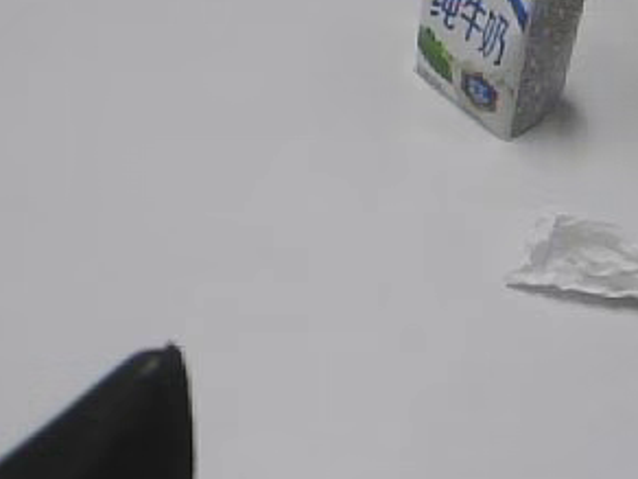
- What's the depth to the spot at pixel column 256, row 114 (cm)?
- I'd say 46.5 cm.
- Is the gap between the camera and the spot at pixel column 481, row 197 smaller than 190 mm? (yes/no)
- no
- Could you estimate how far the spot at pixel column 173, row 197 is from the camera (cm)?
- Depth: 43.6 cm.
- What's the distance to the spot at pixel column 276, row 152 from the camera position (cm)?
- Estimated at 45.0 cm.
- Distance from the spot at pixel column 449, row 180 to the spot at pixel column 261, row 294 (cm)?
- 9.2 cm
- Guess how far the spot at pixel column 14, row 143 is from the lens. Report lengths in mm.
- Depth: 458 mm.
